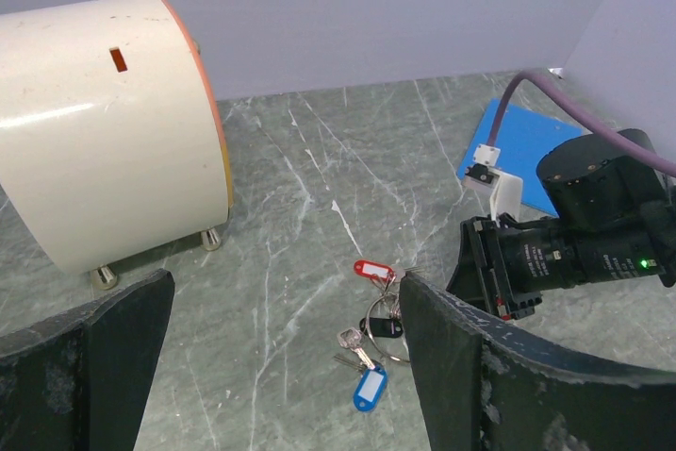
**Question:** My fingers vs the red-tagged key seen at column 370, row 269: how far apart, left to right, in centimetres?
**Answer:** 8.9 centimetres right

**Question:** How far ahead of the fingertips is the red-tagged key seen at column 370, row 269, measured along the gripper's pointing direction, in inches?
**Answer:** 7.7 inches

